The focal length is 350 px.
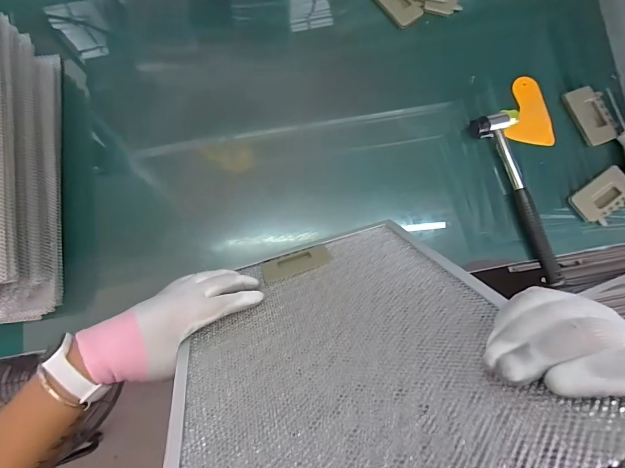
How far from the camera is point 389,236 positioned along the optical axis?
0.436 metres

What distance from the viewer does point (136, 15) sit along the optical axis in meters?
0.562

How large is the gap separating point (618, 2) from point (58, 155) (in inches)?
32.33

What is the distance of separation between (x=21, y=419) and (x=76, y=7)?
93.0 centimetres

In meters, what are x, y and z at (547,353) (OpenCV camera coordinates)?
(0.133, 0.068, 0.204)

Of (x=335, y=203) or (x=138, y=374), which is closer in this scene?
(x=138, y=374)

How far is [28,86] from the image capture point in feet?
1.388

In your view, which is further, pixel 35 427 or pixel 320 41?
pixel 320 41

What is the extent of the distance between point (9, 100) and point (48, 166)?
0.269ft

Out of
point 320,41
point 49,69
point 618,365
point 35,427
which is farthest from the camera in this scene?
point 320,41

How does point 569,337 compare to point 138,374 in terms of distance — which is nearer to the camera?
point 569,337

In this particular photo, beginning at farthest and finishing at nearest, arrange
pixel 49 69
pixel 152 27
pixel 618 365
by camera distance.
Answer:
pixel 152 27 → pixel 49 69 → pixel 618 365

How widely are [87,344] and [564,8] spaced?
85.6 cm

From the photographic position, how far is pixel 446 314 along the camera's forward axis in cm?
29.7

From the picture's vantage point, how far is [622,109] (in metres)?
0.540

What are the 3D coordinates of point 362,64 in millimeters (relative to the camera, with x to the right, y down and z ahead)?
(129, -448, 930)

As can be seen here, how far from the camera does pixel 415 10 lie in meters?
0.533

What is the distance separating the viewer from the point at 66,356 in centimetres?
29.4

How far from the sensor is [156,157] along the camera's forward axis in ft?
2.941

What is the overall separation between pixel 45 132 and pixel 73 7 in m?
0.586

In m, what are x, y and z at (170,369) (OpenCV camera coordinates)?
(-0.135, 0.129, 0.324)

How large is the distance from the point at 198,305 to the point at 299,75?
0.802 metres

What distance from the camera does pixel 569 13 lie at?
61.1 centimetres
